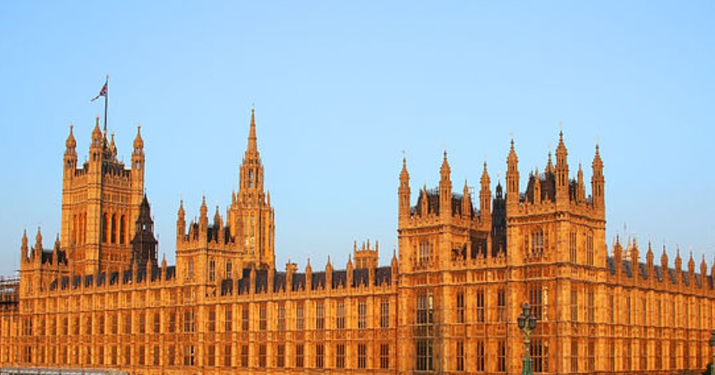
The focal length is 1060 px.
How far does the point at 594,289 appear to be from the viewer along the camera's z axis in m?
72.2

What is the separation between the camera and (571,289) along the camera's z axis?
70058 millimetres

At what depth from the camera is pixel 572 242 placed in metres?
70.3

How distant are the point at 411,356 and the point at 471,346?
251 inches

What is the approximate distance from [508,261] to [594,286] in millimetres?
6175

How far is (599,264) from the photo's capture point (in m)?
72.8

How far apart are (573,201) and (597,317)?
8.40 meters

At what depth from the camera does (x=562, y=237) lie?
227 feet

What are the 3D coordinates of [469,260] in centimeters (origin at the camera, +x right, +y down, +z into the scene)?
(796, 515, 7473)

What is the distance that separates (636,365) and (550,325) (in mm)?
12006

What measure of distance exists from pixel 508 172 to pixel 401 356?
1656 centimetres

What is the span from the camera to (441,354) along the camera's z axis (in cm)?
7530

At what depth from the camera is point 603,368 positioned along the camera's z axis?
72.3 meters

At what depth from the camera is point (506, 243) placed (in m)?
73.2

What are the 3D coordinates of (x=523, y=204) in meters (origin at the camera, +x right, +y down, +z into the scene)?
(11.33, 1.19, 71.96)

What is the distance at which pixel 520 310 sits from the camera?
71032 mm

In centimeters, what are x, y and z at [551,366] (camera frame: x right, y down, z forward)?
(1287, 1189, 6975)

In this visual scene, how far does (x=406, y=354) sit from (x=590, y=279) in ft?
50.6
